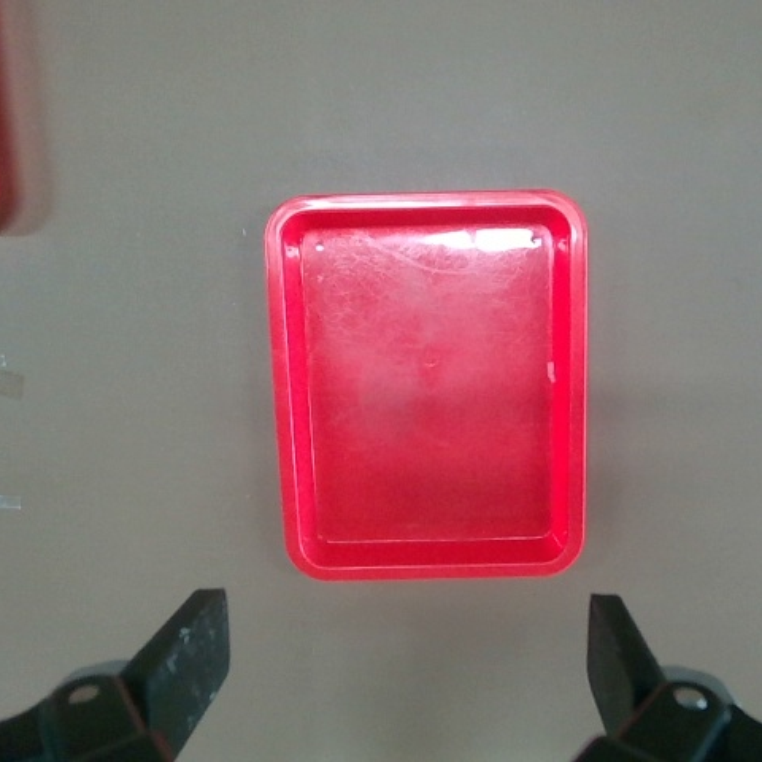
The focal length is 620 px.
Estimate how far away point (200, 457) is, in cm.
56.2
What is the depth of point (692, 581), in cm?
57.8
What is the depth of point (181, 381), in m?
0.551
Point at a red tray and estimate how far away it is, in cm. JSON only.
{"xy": [427, 399], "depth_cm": 55.0}
